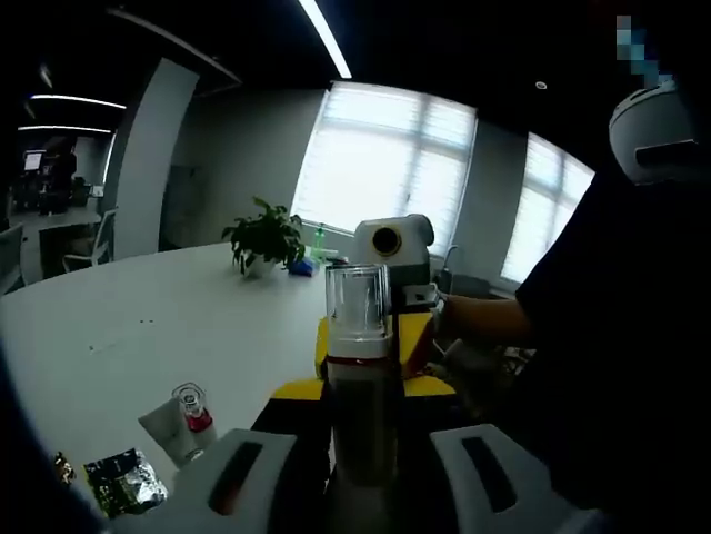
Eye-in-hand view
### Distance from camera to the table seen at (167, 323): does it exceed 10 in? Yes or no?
yes

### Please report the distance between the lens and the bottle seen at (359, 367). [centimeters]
approximately 9.1 cm

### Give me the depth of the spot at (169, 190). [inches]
approximately 107.1 in

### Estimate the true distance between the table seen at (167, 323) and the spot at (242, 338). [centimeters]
approximately 24.6 cm

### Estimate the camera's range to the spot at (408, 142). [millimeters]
approximately 2237 mm

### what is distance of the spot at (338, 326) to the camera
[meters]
approximately 0.095 m

